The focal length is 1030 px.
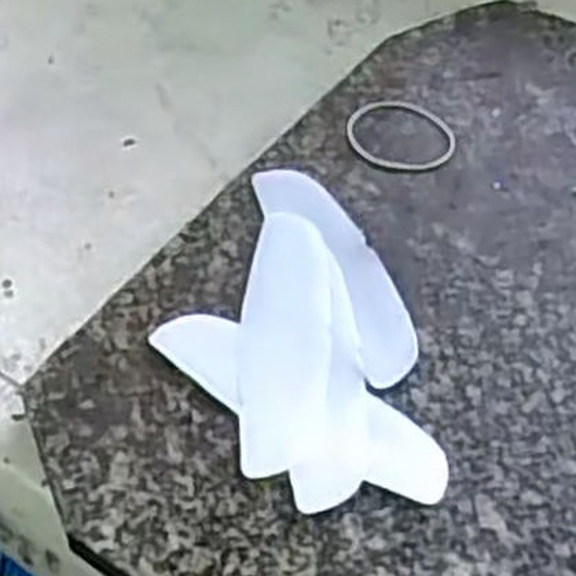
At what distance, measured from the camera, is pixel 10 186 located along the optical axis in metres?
0.538

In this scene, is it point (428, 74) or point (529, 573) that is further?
point (428, 74)

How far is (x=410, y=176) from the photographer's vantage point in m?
0.492

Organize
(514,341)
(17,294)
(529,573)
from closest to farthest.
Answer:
(529,573)
(514,341)
(17,294)

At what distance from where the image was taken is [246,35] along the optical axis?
60.8 cm

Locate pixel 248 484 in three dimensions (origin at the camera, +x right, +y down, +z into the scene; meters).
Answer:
(-0.015, 0.074, 0.395)

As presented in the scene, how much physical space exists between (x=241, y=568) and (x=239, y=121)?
266 millimetres

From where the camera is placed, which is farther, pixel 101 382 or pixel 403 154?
pixel 403 154

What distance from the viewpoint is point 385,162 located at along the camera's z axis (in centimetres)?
49.9

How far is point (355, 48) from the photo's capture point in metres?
0.588

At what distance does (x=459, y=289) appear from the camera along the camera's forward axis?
0.446m

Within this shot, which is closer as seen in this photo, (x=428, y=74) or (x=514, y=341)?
(x=514, y=341)

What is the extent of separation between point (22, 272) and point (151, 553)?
0.573 ft

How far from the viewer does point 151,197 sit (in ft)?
1.726

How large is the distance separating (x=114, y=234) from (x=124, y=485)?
0.500ft

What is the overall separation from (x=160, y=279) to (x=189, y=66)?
0.177 meters

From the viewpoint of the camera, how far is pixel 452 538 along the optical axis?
375 mm

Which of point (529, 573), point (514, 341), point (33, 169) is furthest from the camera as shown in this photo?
point (33, 169)

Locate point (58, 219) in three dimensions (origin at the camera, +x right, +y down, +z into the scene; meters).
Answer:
(-0.114, -0.035, 0.521)

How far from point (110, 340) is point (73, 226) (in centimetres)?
9.5

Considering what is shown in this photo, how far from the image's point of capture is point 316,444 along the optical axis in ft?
1.314

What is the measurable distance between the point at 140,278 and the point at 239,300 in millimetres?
48

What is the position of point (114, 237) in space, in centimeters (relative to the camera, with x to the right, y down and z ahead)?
(-8.5, -2.5, 51.0)
